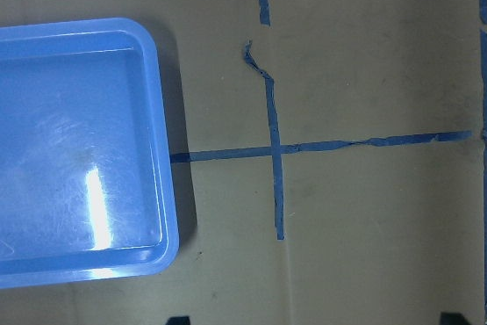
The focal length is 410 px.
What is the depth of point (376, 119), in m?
0.449
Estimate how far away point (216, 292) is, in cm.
46.6
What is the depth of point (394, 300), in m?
0.477
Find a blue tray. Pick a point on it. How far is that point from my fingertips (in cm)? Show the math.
Where the fingertips would meet: at (313, 324), depth: about 16.0 cm
Blue tray: at (89, 207), depth: about 44.7 cm
Ahead = object depth - fingertip depth = 44.7 - 16.0 = 28.7 cm
Right of the fingertips: about -22.4 cm
Down from the fingertips: about -2.5 cm
Distance = sqrt(ahead^2 + right^2 + down^2) = sqrt(28.7^2 + (-22.4)^2 + (-2.5)^2) = 36.5 cm
